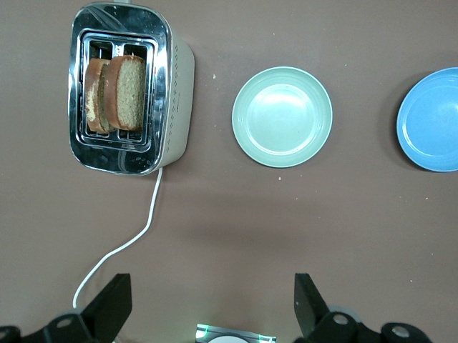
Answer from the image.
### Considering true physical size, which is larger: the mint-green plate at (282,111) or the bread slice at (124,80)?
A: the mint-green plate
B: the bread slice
A: the mint-green plate

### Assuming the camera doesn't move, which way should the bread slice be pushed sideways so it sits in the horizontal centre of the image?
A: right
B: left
A: right

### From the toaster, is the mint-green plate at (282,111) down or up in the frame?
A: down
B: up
A: down

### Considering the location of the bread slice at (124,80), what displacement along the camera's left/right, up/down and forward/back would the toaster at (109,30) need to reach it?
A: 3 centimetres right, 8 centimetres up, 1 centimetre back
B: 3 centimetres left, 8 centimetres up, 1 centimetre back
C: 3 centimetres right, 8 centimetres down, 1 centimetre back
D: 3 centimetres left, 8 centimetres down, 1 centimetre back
C: 3 centimetres right, 8 centimetres down, 1 centimetre back

